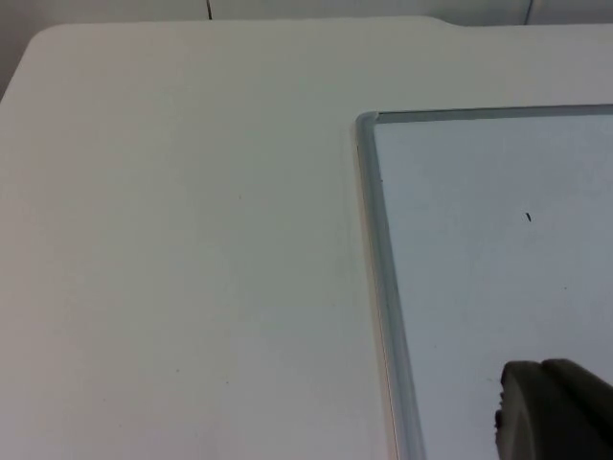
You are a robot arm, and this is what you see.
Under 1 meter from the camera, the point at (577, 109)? Yes
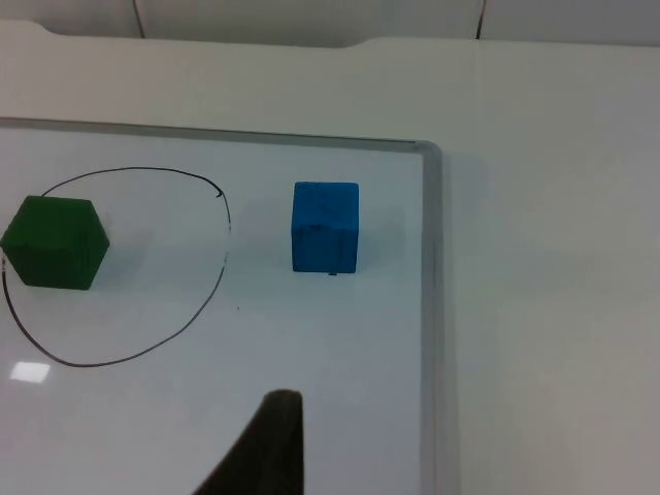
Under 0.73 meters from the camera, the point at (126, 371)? Yes
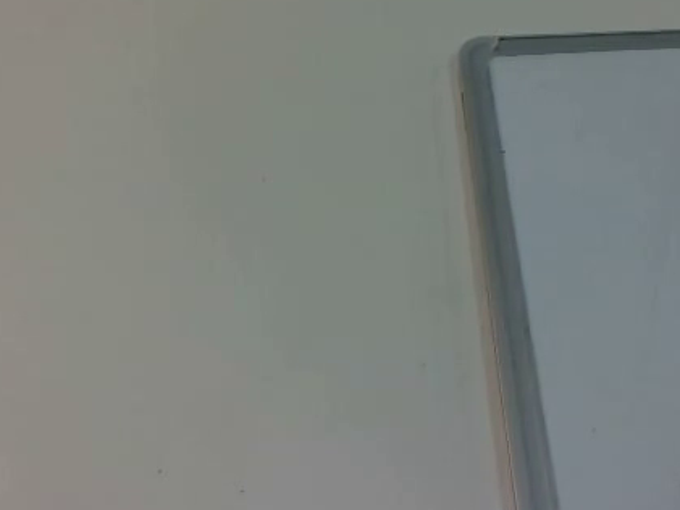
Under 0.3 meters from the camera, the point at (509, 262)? No
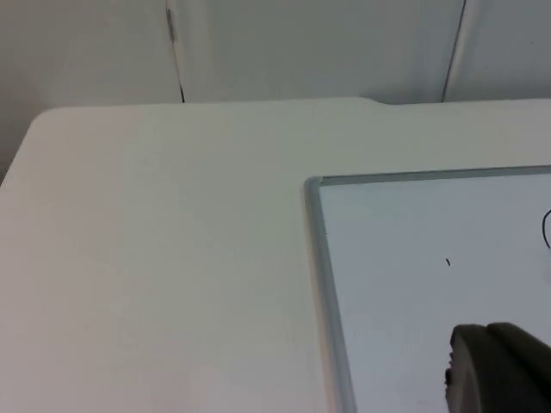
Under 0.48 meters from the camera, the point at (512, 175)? No
